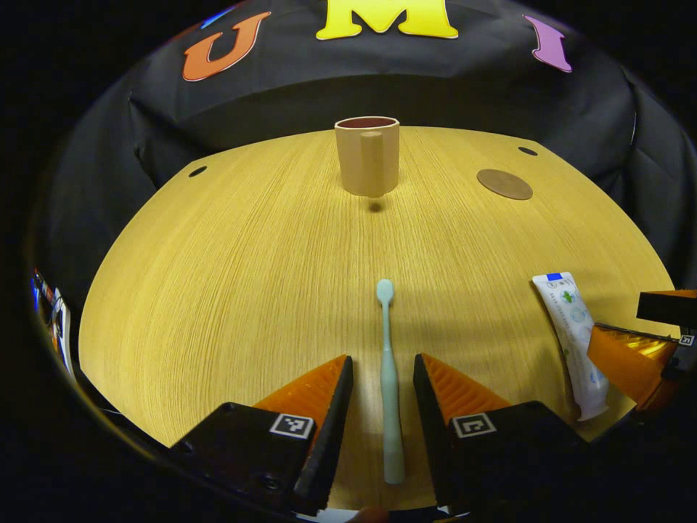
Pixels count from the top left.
What's the depth to the point at [386, 336]?
5.8 inches
Who is nearer to the camera, the point at [239, 197] or the point at [584, 301]?
the point at [584, 301]
Given the point at [535, 323] and the point at [427, 214], return the one closer to the camera.
the point at [535, 323]
what depth is the point at [507, 346] at
5.0 inches
distance from camera to the point at [372, 306]?
6.7 inches
Based on this photo, what's the distance between the point at [427, 214] and the point at [239, 197]?
10.3 inches
